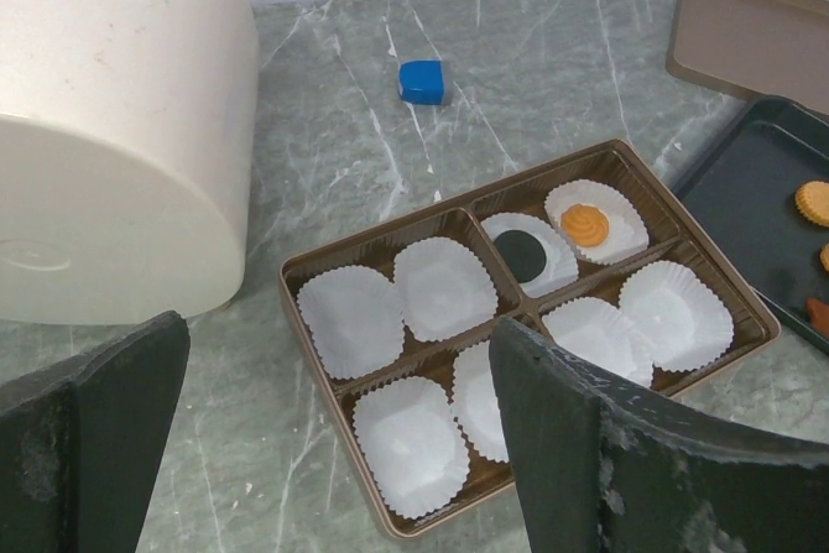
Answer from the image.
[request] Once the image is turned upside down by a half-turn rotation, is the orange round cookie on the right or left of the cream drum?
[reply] left
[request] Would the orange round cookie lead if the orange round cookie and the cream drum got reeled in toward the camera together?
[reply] no
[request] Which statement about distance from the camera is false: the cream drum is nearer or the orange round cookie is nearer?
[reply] the orange round cookie is nearer
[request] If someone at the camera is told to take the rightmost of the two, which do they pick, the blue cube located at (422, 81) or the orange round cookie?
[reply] the orange round cookie
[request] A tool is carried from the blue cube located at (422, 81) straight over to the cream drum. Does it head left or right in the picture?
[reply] left
